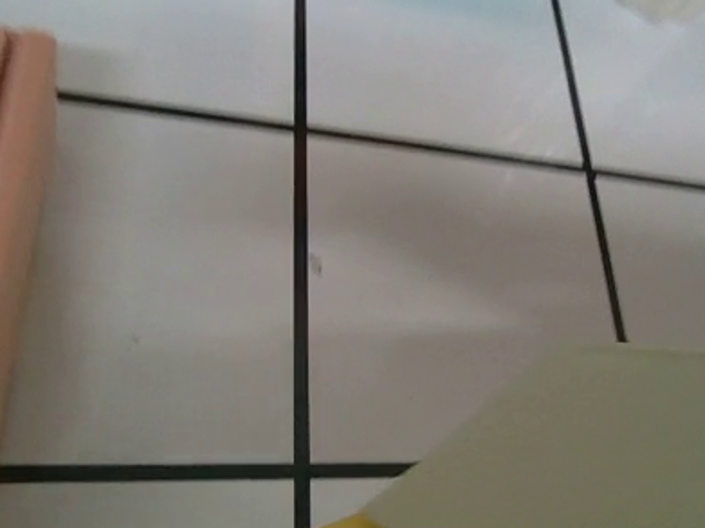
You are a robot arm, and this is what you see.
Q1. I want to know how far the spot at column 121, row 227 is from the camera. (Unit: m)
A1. about 0.19 m

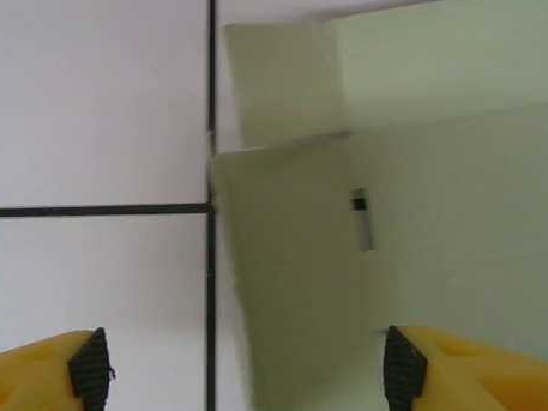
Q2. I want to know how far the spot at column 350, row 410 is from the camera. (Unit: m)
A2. about 0.16 m

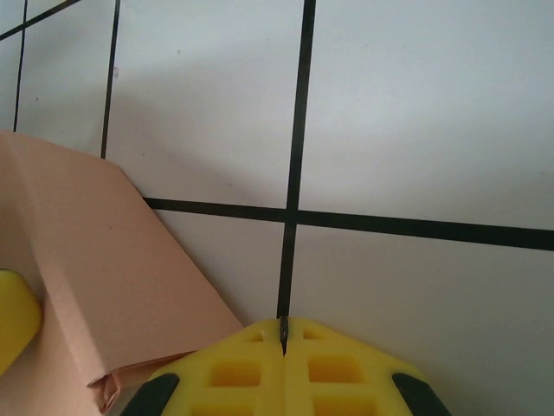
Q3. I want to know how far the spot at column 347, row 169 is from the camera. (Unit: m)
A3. about 0.09 m

